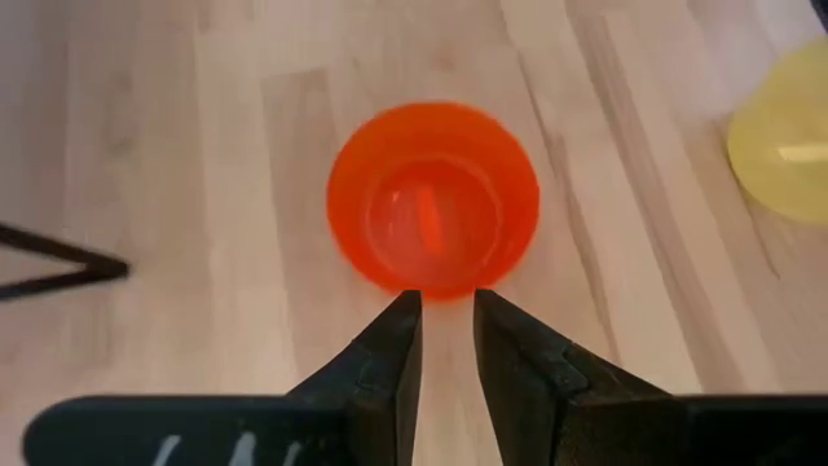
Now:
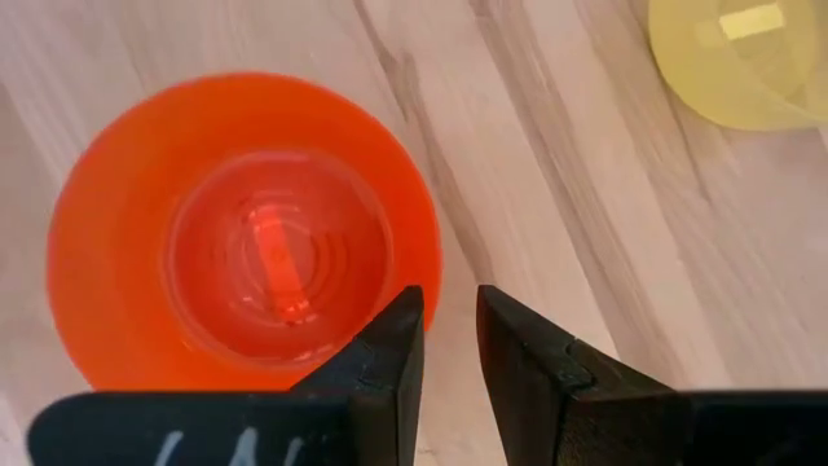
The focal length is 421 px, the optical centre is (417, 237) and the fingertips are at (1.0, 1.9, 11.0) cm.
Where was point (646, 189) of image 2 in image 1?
[722, 254]
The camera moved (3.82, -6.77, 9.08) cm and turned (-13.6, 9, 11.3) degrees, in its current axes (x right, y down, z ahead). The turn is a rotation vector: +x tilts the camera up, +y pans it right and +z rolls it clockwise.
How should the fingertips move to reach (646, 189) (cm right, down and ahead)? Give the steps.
Same point in image 1: (722, 254)
Lens distortion: small
Without the rotation = (722, 254) rotated by (13.6, -9, -11.3) degrees = (627, 106)
Parallax in y = 106 - 189 = -83 px
Pixels from centre = 106 - 237 = -131 px
Depth = (focal length · move down - pixels from centre · move ahead) / parallax = (421 · (-6.77) - (-131) · 9.08) / (-83) = (-2850.17 - (-1189.48)) / (-83) = -1660.69 / (-83) = 20.0 cm
Right of the camera = (x - centre x) · depth / focal length = (646 - 417) · 20.0 / 421 = 10.9 cm
Down from the camera = (y - centre y) · depth / focal length = (189 - 237) · 20.0 / 421 = -2.3 cm
From the fingertips = (right, down, depth) - fingertips = (10.9, -2.3, 20.0) - (1.0, 1.9, 11.0) = (9.9, -4.2, 9.0) cm
Between the fingers? no
